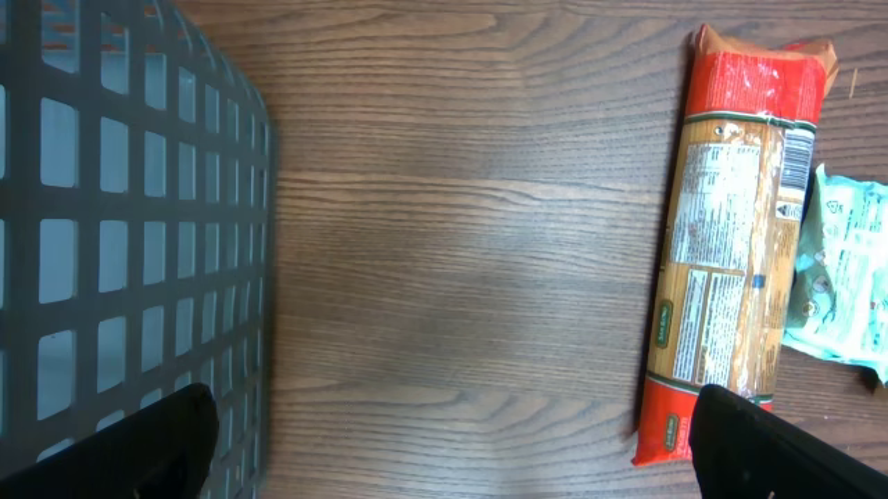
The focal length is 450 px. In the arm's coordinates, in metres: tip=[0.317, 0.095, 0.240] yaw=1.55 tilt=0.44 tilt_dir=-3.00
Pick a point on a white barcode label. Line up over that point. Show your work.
White barcode label: at (799, 137)
Going straight down, the gripper lands at: (468, 290)
Gap right in the picture: about 0.213 m
Gap up in the picture: about 0.106 m
Picture right, in the arm's axes = (cos(yaw), sin(yaw)) = (cos(1.55), sin(1.55)) = (0.021, 1.000)
Picture up, in the arm's axes = (-sin(yaw), cos(yaw)) = (-1.000, 0.021)
Move = gap right * picture right + gap up * picture up = 0.213 * (0.021, 1.000) + 0.106 * (-1.000, 0.021) = (-0.102, 0.215) m
Goal = tip + move = (0.317, 0.095) + (-0.102, 0.215) = (0.215, 0.310) m
Length of the move = sqrt((-0.102)^2 + 0.215^2) = 0.238 m
Lined up already (within 0.02 m)? 0.238 >= 0.02, so no
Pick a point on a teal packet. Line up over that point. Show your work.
Teal packet: at (837, 313)
Going straight down, the gripper lands at: (468, 290)
Gap right in the picture: about 0.242 m
Gap up in the picture: about -0.008 m
Picture right, in the arm's axes = (cos(yaw), sin(yaw)) = (cos(1.55), sin(1.55)) = (0.021, 1.000)
Picture up, in the arm's axes = (-sin(yaw), cos(yaw)) = (-1.000, 0.021)
Move = gap right * picture right + gap up * picture up = 0.242 * (0.021, 1.000) + (-0.008) * (-1.000, 0.021) = (0.013, 0.242) m
Goal = tip + move = (0.317, 0.095) + (0.013, 0.242) = (0.330, 0.337) m
Length of the move = sqrt(0.013^2 + 0.242^2) = 0.242 m
Lined up already (within 0.02 m)? 0.242 >= 0.02, so no
